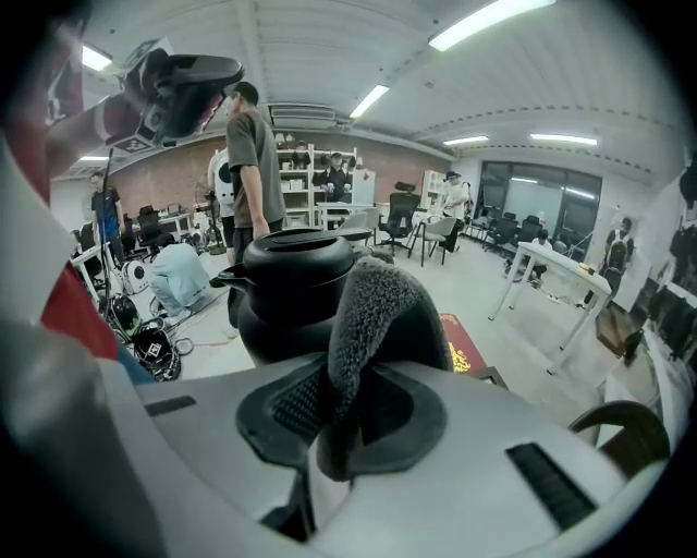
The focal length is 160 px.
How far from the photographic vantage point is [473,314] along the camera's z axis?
136.5 centimetres

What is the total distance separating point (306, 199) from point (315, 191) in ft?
1.359

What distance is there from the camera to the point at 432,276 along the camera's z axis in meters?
2.058

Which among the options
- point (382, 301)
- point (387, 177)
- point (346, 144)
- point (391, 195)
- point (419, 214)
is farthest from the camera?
point (387, 177)

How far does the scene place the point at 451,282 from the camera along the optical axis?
1.925 m

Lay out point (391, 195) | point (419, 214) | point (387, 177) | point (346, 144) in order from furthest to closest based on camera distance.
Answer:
point (387, 177) → point (346, 144) → point (419, 214) → point (391, 195)

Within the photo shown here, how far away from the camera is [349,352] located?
0.076 metres

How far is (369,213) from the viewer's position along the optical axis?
6.307 feet

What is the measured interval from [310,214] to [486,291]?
3.627m

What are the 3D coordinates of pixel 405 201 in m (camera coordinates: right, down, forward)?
(0.880, -1.087, 2.296)

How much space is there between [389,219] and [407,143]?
10.444ft

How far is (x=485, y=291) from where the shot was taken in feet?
5.683

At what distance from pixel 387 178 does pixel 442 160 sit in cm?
220.9

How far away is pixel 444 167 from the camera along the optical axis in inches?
174.51

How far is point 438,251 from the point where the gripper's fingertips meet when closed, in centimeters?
343.7

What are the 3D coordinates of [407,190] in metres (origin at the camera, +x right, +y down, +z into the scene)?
(0.906, -1.243, 2.237)

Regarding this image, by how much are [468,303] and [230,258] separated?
2.723 m

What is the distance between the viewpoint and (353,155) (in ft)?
10.853

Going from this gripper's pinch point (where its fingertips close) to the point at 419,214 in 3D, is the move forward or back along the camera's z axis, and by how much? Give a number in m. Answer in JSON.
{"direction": "forward", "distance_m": 2.524}

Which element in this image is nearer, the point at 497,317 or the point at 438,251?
the point at 497,317

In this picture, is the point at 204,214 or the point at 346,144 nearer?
the point at 204,214

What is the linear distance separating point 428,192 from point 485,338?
4.943 m

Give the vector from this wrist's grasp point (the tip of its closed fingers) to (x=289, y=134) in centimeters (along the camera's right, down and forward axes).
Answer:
(-123.3, -298.6, 265.6)

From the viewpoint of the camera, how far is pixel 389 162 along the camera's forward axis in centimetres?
405.9

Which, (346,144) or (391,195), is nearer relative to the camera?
(391,195)

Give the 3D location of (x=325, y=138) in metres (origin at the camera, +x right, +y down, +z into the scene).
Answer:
(-0.562, -3.342, 3.411)

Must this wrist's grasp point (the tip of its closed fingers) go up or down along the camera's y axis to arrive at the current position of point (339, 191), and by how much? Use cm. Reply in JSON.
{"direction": "up", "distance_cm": 145.7}
